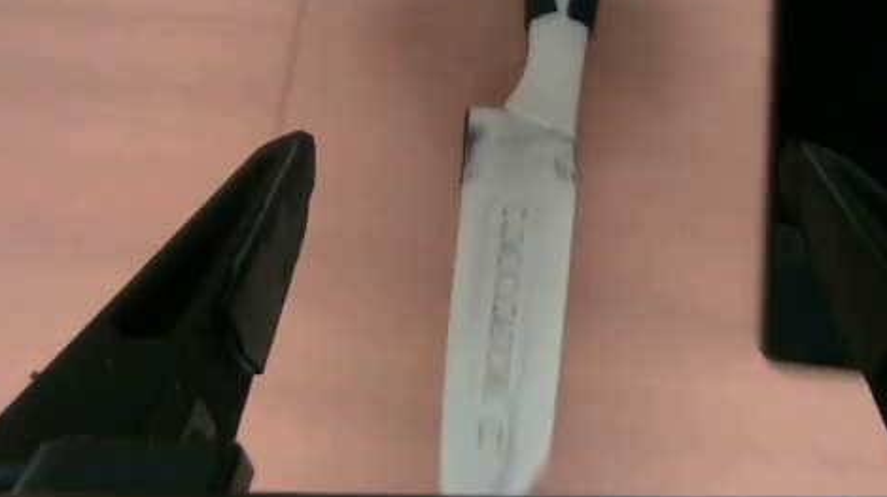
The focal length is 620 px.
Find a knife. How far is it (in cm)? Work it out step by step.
Position in the image: (505, 150)
Endpoints: (464, 161), (573, 173)
Apparent span = √((573 − 464)² + (173 − 161)²) = 110 px
Actual span ≈ 3.9 cm
Distance = focal length × actual span / apparent span = 620 × 3.9 / 110 = 22.0 cm
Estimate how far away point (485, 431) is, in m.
0.199
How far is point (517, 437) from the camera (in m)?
0.204
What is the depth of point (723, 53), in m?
0.236
